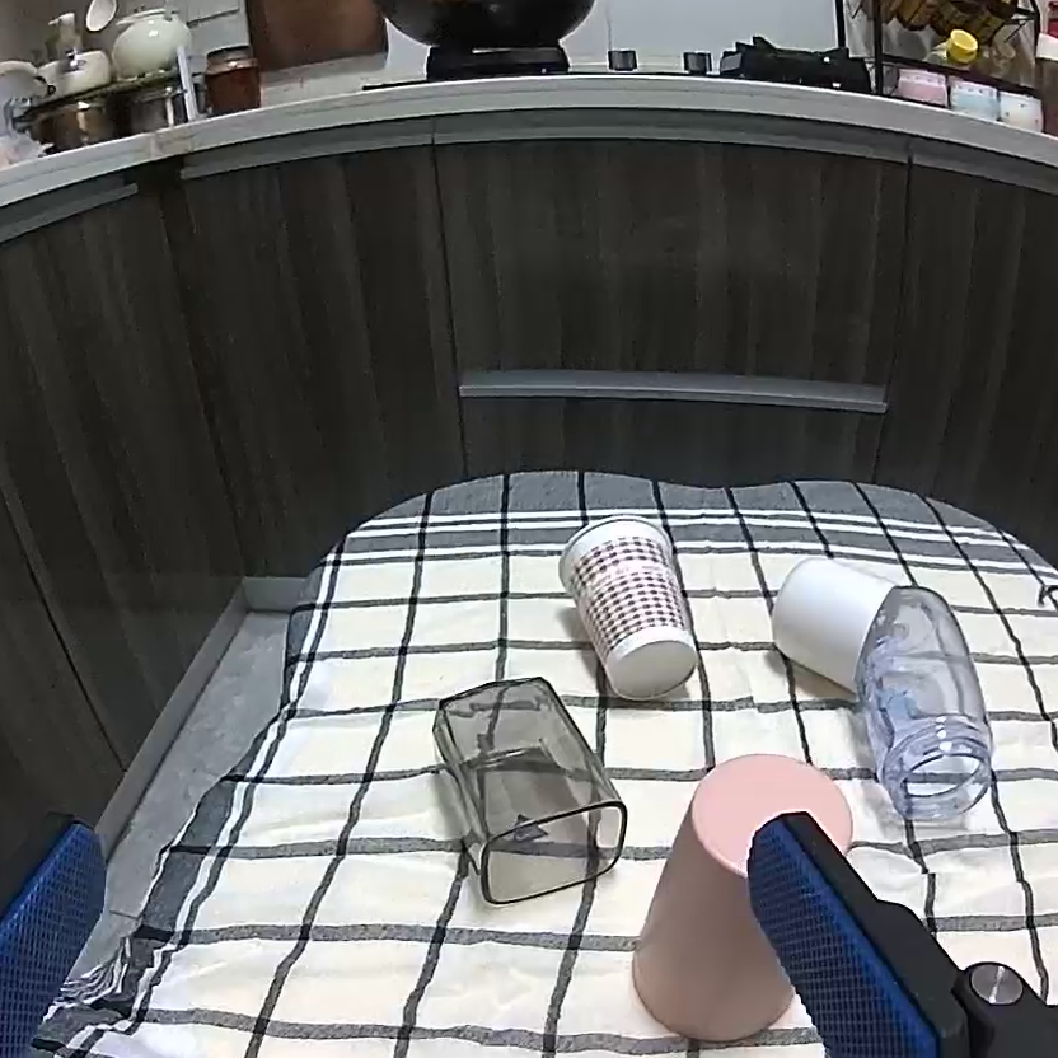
**Which half of the picture would contain the pink cup at pixel column 706, row 972, left or right, after a flip that keeps the top and bottom edges where they are?**
left

**Hit the pink cup at pixel column 706, row 972 from its left side, as seen in the image: would it move toward the picture's middle?**
no

**In the OpenGL convention, where the camera looks down the negative z axis, which object has the more negative z value, the dotted paper cup at pixel column 622, row 576 or the pink cup at pixel column 706, row 972?**
the dotted paper cup

